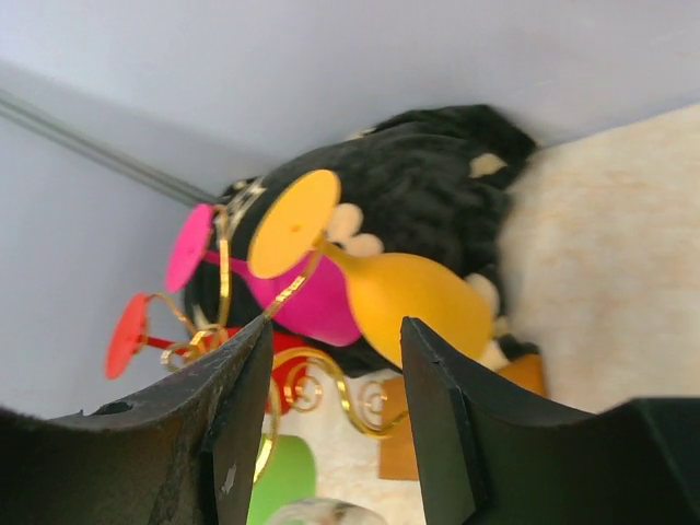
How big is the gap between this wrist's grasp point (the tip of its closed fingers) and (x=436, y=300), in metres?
0.156

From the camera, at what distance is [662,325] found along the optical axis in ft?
1.242

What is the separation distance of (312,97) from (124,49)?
0.262m

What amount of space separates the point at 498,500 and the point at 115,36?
68.0cm

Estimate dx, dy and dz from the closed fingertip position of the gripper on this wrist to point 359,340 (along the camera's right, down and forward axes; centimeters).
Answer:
(1.4, 6.4, 33.5)

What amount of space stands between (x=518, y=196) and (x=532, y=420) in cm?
53.2

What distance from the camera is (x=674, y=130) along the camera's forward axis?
1.432 ft

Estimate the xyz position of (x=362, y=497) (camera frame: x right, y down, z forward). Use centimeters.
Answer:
(1.6, 29.5, 54.4)

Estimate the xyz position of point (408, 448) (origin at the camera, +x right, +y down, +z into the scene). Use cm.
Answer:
(6.9, 21.5, 50.3)

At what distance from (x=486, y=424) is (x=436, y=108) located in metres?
0.531

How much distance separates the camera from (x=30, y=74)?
668 mm

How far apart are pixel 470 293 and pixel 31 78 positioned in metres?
0.768

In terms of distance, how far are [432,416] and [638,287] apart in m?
0.402

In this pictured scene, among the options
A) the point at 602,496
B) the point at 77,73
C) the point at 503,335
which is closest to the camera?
the point at 602,496

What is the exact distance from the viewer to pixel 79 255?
798mm

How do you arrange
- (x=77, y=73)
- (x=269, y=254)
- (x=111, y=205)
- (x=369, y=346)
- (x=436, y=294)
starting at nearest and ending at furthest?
(x=269, y=254), (x=436, y=294), (x=369, y=346), (x=77, y=73), (x=111, y=205)

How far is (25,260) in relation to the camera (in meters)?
0.744

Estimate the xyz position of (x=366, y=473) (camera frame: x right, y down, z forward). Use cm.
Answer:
(2.2, 26.9, 55.5)

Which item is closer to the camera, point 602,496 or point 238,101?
point 602,496

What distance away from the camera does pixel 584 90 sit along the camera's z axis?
46.3 cm

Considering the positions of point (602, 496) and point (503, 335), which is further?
point (503, 335)

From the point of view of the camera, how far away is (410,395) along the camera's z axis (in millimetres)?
123

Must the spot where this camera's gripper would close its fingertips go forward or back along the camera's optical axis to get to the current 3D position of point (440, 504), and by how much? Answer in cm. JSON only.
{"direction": "back", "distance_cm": 5.9}

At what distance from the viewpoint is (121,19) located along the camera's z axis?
0.524 m

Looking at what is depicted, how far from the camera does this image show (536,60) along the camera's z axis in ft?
1.466

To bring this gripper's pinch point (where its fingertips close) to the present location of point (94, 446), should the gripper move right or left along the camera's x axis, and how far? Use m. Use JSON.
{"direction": "left", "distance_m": 0.023}

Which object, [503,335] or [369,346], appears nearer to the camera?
[503,335]
